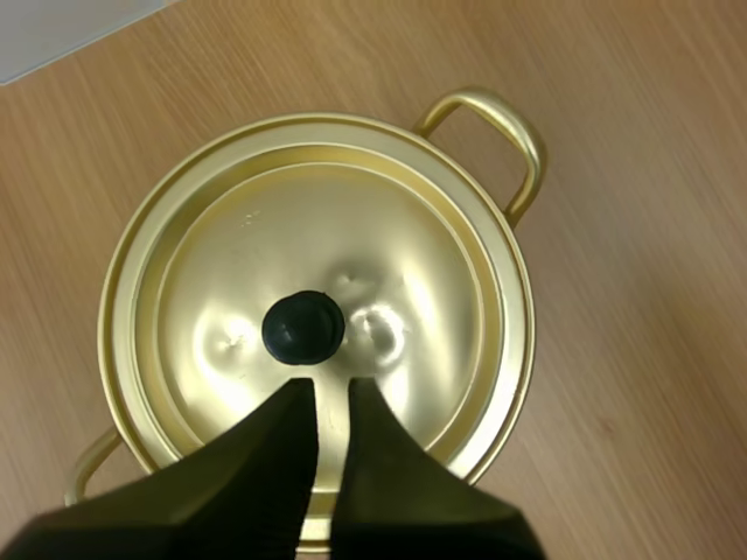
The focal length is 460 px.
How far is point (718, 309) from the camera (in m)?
0.241
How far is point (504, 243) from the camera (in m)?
0.166
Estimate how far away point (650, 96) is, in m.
0.251
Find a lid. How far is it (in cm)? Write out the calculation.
Location: (320, 247)
Endpoints: (130, 225), (514, 420)
Apparent size = sqrt((514 - 130)^2 + (420 - 225)^2) = 431 px
Real size: about 16.1 cm
Depth = focal length * real size / apparent size = 460 * 16.1 / 431 = 17.2 cm
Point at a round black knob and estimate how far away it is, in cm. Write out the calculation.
Location: (305, 326)
Endpoints: (262, 327), (343, 327)
Apparent size = 343 - 262 = 81 px
Real size: about 2.7 cm
Depth = focal length * real size / apparent size = 460 * 2.7 / 81 = 15.3 cm
